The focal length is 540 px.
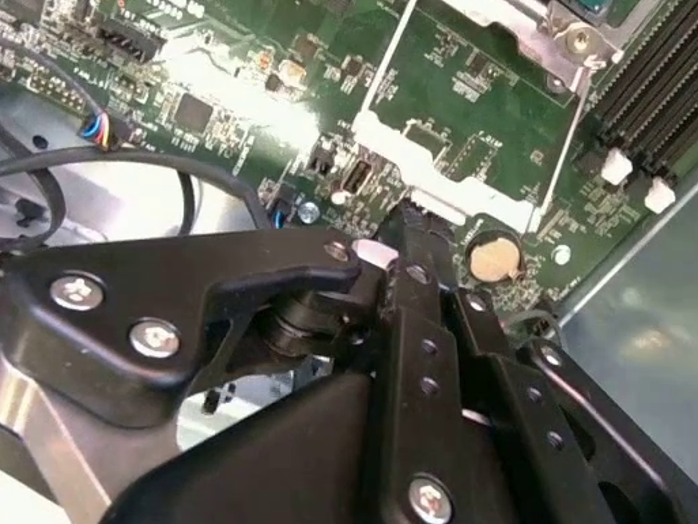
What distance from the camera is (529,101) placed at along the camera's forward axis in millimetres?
180

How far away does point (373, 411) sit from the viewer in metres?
0.08

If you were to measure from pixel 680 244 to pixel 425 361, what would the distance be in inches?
6.18

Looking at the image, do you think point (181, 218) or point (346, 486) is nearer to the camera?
point (346, 486)

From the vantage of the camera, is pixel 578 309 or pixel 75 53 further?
pixel 578 309

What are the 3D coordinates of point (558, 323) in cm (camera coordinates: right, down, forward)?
(8.6, 2.5, 21.7)

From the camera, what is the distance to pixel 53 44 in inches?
7.03

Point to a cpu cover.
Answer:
[372,93]

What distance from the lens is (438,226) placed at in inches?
6.18

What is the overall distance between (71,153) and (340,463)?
0.16 meters

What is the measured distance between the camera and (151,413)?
0.223ft

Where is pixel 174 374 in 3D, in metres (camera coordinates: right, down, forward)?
(-0.021, 0.014, 0.067)

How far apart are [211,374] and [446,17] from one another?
132 mm

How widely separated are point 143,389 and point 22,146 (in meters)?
0.16

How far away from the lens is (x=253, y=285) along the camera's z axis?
0.308 feet

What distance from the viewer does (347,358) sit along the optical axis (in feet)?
0.36

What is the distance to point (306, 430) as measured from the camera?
71mm
